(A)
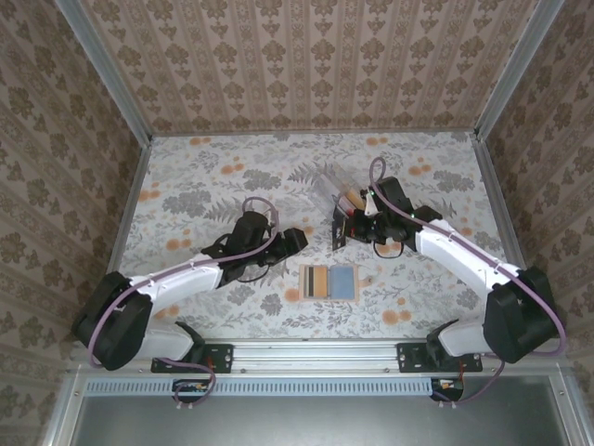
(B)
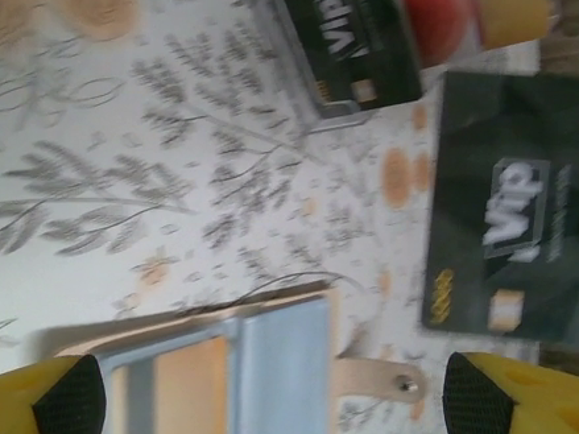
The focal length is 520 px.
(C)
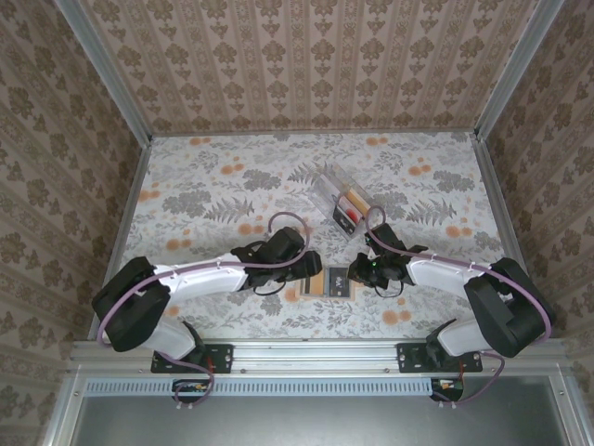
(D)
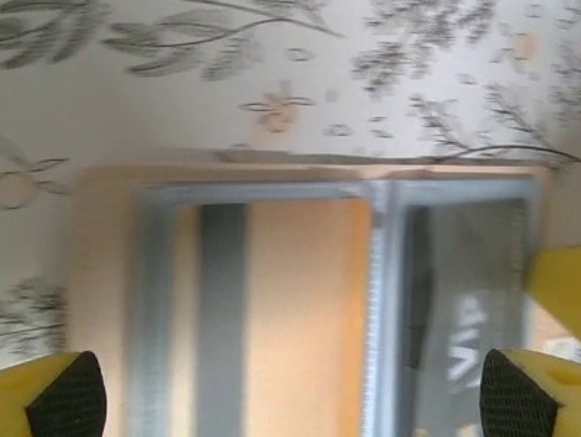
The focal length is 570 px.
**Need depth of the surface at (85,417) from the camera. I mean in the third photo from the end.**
8.6 centimeters

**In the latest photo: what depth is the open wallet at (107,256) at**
12.8 centimeters

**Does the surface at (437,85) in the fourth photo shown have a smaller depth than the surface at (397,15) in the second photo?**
yes

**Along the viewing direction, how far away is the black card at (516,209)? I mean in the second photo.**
16.4 centimeters

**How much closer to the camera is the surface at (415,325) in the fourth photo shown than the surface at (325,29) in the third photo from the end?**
6.5 centimeters

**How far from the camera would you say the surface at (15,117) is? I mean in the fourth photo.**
11.4 centimeters

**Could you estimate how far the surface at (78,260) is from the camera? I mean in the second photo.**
16.7 centimeters

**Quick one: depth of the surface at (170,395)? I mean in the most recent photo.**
13.1 centimeters

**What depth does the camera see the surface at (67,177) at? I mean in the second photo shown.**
16.3 centimeters

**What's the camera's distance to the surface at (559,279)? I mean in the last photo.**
17.9 centimeters

